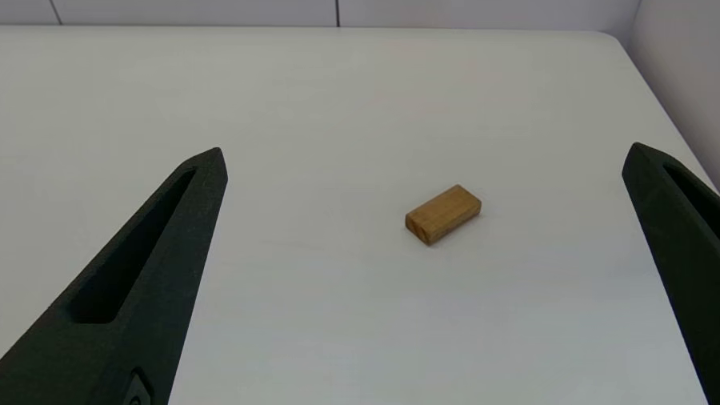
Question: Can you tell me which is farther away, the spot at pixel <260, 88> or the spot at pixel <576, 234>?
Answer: The spot at pixel <260, 88>.

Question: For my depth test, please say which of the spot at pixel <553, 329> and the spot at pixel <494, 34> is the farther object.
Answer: The spot at pixel <494, 34>.

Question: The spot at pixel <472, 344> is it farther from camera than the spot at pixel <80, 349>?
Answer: Yes.

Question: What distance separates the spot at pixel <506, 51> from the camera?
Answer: 26.6 inches.

